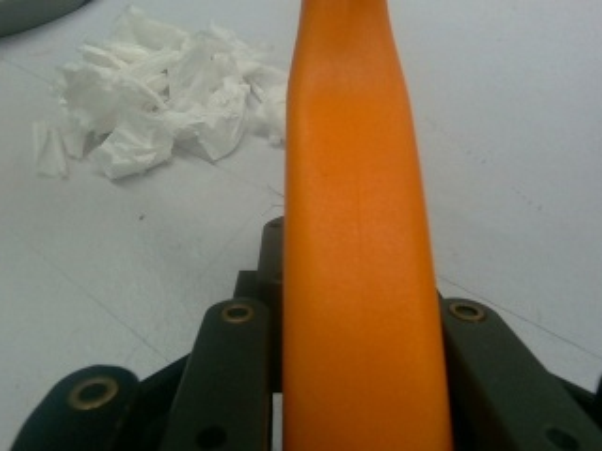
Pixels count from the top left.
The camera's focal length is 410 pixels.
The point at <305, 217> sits 7.6 cm from the camera.
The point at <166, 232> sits 20.5 cm from the camera.
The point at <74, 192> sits 22.6 cm from the camera.
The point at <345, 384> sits 6.3 cm from the camera.
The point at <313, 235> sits 7.4 cm from the camera.
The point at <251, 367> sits 6.3 cm from the camera.
